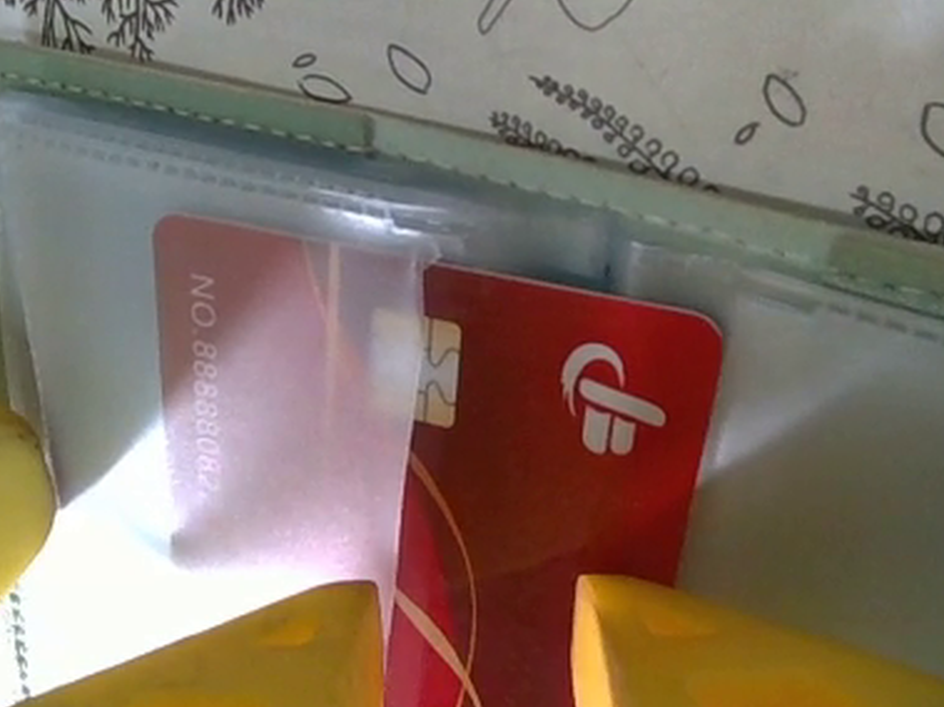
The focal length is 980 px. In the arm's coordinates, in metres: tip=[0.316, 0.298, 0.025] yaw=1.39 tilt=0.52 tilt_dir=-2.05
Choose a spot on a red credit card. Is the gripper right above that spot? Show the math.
Red credit card: at (576, 409)
Going straight down, the gripper lands at: (505, 598)
Offset right in the picture ~ 0.008 m
Offset up in the picture ~ 0.023 m
Picture right, in the arm's axes = (cos(yaw), sin(yaw)) = (cos(1.39), sin(1.39)) = (0.180, 0.984)
Picture up, in the arm's axes = (-sin(yaw), cos(yaw)) = (-0.984, 0.180)
Move = offset right * picture right + offset up * picture up = 0.008 * (0.180, 0.984) + 0.023 * (-0.984, 0.180) = (-0.021, 0.012) m
Goal = tip + move = (0.316, 0.298) + (-0.021, 0.012) = (0.295, 0.310) m
Distance to move = sqrt((-0.021)**2 + 0.012**2) = 0.024 m
Lined up (within 0.02 m)? 0.024 >= 0.02, so no
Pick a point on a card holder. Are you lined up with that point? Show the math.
Card holder: at (489, 170)
Going straight down, the gripper lands at: (505, 598)
Offset right in the picture ~ -0.004 m
Offset up in the picture ~ 0.043 m
Picture right, in the arm's axes = (cos(yaw), sin(yaw)) = (cos(1.39), sin(1.39)) = (0.180, 0.984)
Picture up, in the arm's axes = (-sin(yaw), cos(yaw)) = (-0.984, 0.180)
Move = offset right * picture right + offset up * picture up = -0.004 * (0.180, 0.984) + 0.043 * (-0.984, 0.180) = (-0.043, 0.004) m
Goal = tip + move = (0.316, 0.298) + (-0.043, 0.004) = (0.273, 0.302) m
Distance to move = sqrt((-0.043)**2 + 0.004**2) = 0.043 m
Lined up (within 0.02 m)? 0.043 >= 0.02, so no
